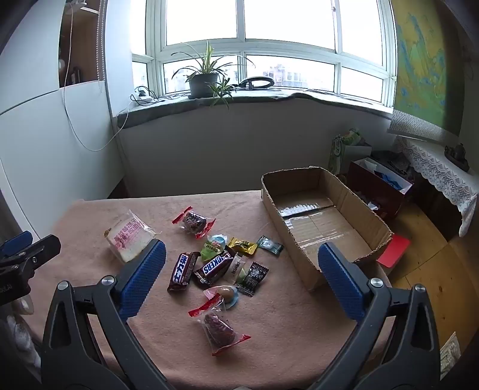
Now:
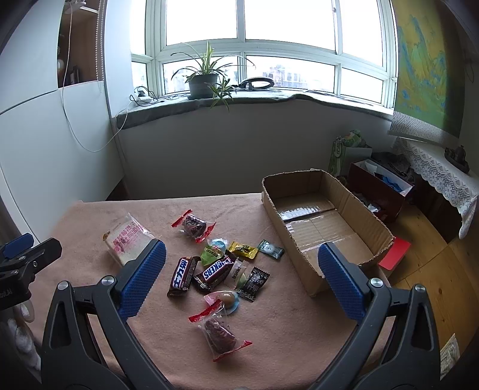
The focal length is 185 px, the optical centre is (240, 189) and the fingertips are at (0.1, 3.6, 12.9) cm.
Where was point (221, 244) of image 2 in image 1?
[221, 240]
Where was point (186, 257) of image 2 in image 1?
[186, 253]
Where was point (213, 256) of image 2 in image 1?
[213, 251]
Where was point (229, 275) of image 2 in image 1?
[228, 270]
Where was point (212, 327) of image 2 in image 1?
[211, 320]
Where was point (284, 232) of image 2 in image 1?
[283, 228]
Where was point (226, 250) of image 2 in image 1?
[226, 245]
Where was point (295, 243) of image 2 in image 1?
[293, 239]
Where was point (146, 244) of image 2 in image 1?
[146, 242]
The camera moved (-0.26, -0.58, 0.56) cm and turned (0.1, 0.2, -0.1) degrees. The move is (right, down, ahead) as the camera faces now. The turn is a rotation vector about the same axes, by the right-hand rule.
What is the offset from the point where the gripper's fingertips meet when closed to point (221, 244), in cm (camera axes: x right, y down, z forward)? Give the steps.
In image 1: (221, 240)
Lens distortion: small
With the camera's turn undone = (221, 240) rotated by (-0.1, -0.2, 0.1) degrees = (220, 240)
Parallax in y = 240 - 244 = -4 px, too small to triangulate
Depth ~ 30.4 cm
Right of the camera ~ -3.2 cm
Down from the camera ~ 9.3 cm
From the fingertips = (right, down, depth) - fingertips = (-3.2, 9.3, 30.4) - (0.1, 3.6, 12.9) = (-3.3, 5.7, 17.5) cm
Would closing now pinch that exact spot? no
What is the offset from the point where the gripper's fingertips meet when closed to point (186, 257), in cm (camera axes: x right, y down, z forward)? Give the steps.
In image 1: (186, 253)
Lens distortion: small
With the camera's turn undone = (186, 253) rotated by (-0.1, -0.2, 0.1) degrees = (185, 253)
Parallax in y = 253 - 257 = -4 px, too small to triangulate
Depth ~ 28.0 cm
Right of the camera ~ -8.9 cm
Down from the camera ~ 11.2 cm
From the fingertips = (right, down, depth) - fingertips = (-8.9, 11.2, 28.0) - (0.1, 3.6, 12.9) = (-9.0, 7.6, 15.1) cm
Would closing now pinch that exact spot? no
